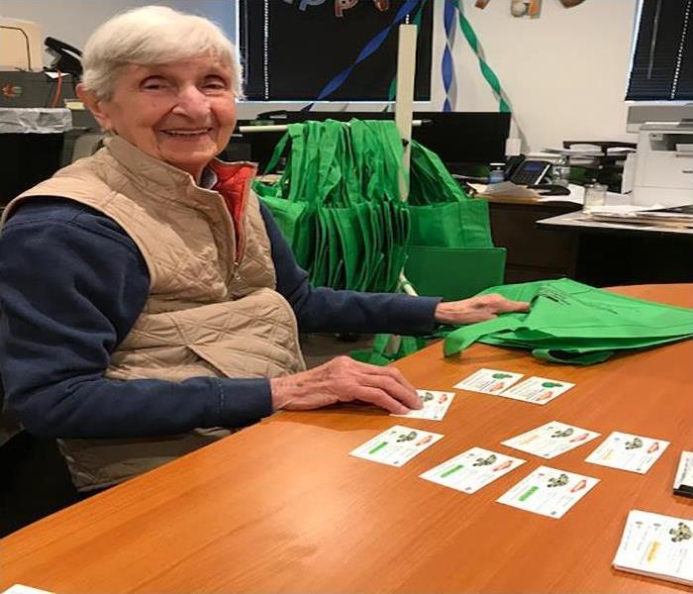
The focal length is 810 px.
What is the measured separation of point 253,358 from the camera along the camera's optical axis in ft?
4.35

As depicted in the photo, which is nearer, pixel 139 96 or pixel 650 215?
pixel 139 96

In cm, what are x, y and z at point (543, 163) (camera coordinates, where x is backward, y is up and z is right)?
(-404, 67, 98)

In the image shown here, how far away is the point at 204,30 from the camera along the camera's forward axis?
1.33 metres

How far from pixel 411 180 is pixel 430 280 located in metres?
0.29

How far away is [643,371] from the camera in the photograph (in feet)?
4.17

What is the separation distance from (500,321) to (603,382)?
26 centimetres

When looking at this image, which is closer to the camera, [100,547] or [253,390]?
[100,547]

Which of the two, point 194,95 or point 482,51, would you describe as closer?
point 194,95

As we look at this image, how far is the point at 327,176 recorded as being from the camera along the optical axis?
1.94m

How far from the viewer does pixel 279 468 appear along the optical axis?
0.92 metres

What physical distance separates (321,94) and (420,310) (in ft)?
13.9

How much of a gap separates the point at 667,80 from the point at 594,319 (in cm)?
354

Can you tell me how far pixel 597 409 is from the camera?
3.66 ft

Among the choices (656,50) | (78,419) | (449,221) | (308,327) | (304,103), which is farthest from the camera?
(304,103)

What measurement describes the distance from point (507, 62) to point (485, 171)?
2.85ft

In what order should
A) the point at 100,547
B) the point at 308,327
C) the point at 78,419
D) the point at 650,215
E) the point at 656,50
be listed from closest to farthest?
the point at 100,547 → the point at 78,419 → the point at 308,327 → the point at 650,215 → the point at 656,50

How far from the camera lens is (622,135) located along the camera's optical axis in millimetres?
4531

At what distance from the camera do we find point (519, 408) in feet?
3.66

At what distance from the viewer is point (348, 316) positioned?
1643mm

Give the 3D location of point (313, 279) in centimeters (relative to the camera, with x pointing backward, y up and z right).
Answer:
(-190, 4, -8)

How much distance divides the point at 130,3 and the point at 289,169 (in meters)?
4.11

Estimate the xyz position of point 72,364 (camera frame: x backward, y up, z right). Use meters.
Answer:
(-1.11, -0.09, -0.38)
